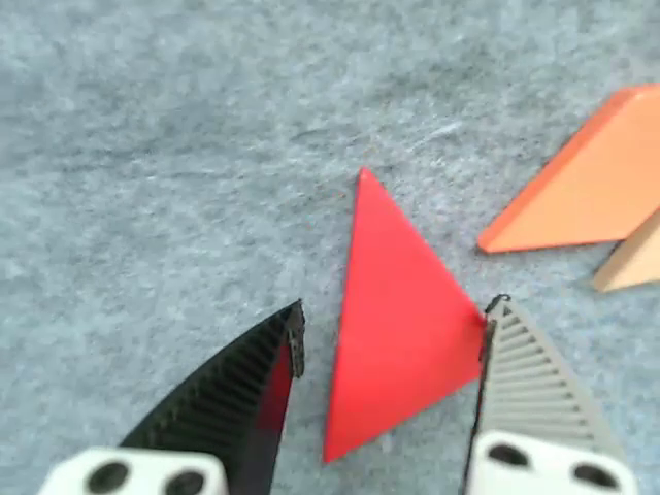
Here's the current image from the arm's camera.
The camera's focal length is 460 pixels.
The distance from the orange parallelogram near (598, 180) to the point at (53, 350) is 0.161 m.
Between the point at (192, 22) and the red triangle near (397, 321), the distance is 0.089 m.
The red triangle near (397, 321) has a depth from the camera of 0.126 m.
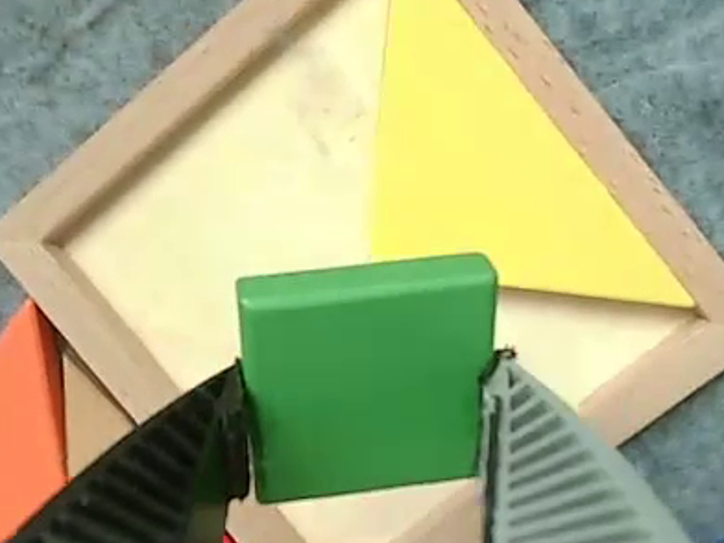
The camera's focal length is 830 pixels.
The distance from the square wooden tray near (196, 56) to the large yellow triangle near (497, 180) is 0.068 m.
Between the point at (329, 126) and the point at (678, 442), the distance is 0.103 m.
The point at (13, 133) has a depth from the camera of 0.185 m.
